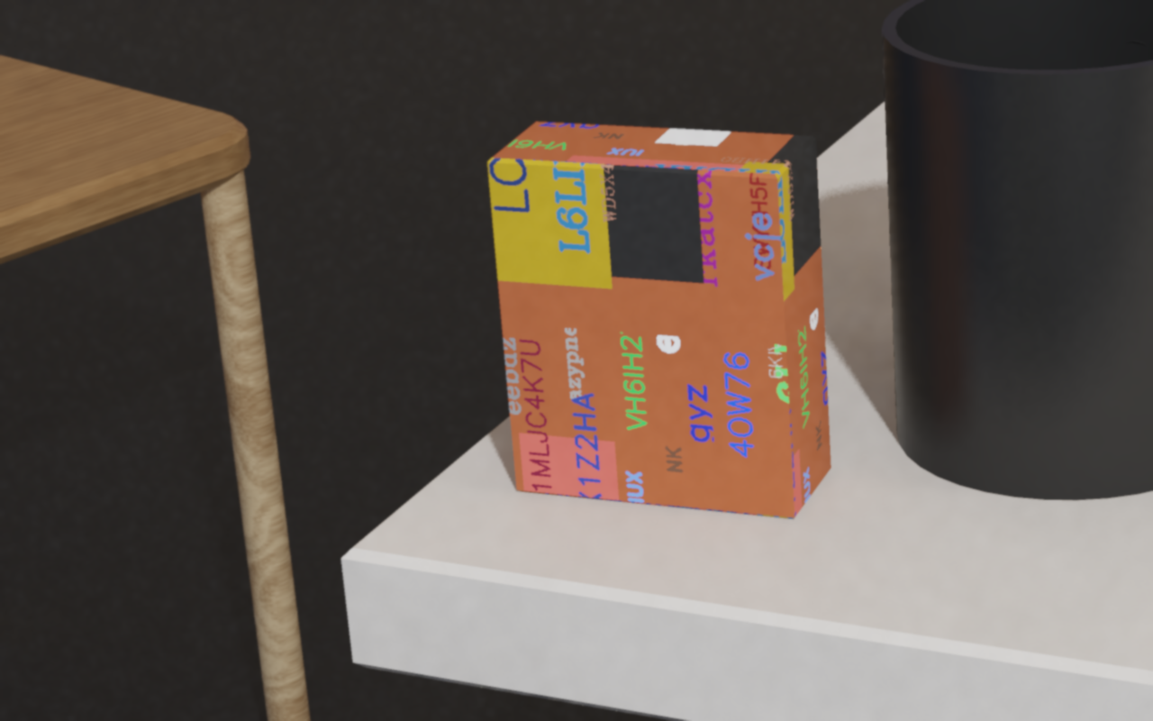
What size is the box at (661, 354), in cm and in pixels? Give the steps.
Real size ≈ 8.4 cm
Opposite edges: (651, 128), (668, 505)
Size in the image = √((668 - 651)² + (505 - 128)²) = 377 px
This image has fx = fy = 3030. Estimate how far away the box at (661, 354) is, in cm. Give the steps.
Depth = focal length · real size / size in the image = 3030 · 8.4 / 377 = 67.5 cm
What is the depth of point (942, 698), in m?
0.617
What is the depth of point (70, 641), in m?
2.257
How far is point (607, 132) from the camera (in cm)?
67.4
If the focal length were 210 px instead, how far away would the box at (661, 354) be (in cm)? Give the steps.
Depth = focal length · real size / size in the image = 210 · 8.4 / 377 = 4.7 cm
